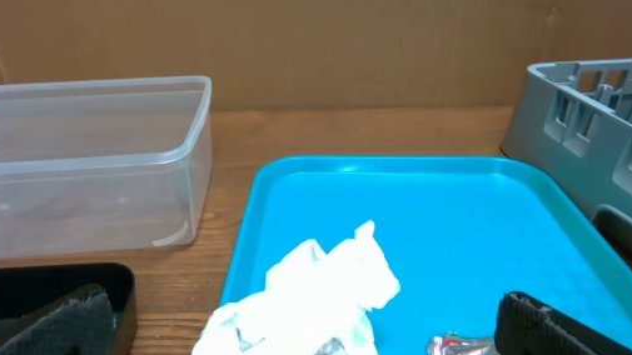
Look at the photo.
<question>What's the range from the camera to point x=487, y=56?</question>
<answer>~58.9 centimeters</answer>
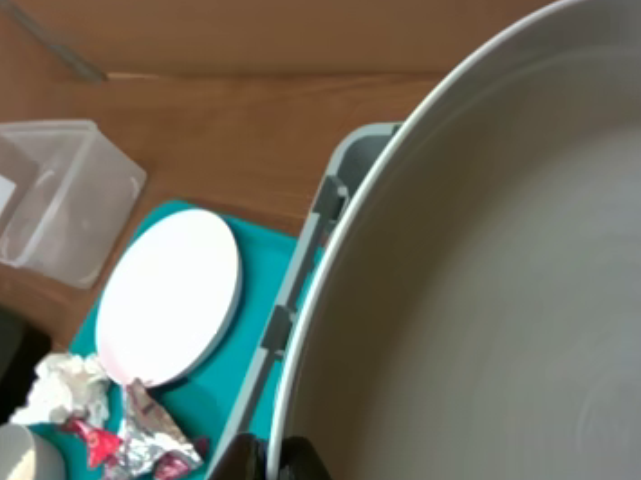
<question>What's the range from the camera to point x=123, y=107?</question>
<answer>~84.8 centimeters</answer>
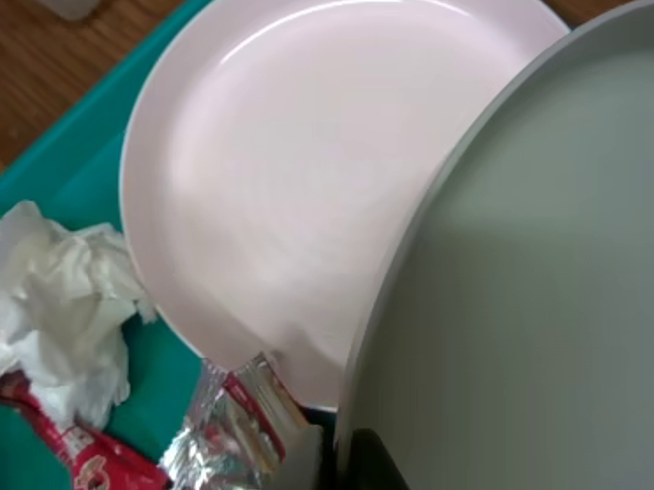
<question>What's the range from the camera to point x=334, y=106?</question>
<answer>~24.4 centimeters</answer>
